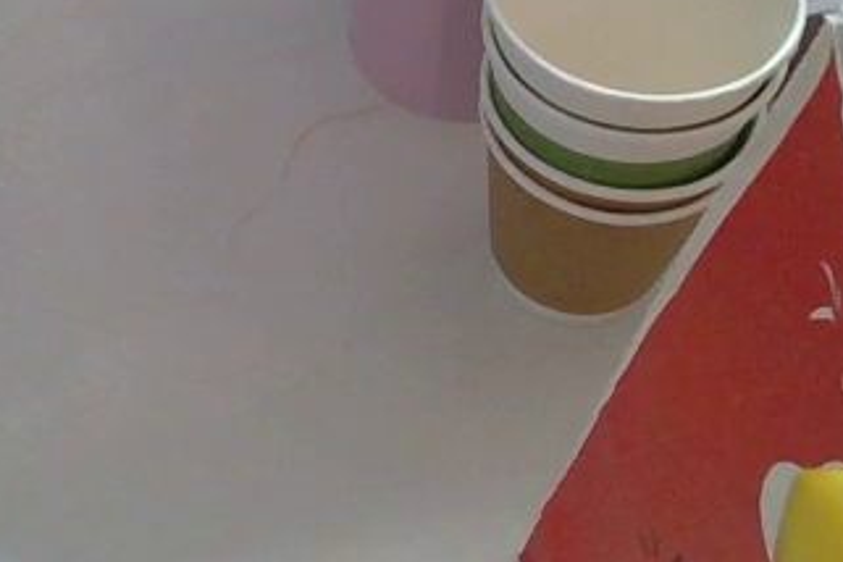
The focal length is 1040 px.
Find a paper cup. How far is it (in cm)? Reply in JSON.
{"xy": [644, 6], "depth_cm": 32.1}
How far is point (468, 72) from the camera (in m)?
0.43
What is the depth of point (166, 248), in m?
0.42
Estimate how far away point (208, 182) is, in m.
0.44
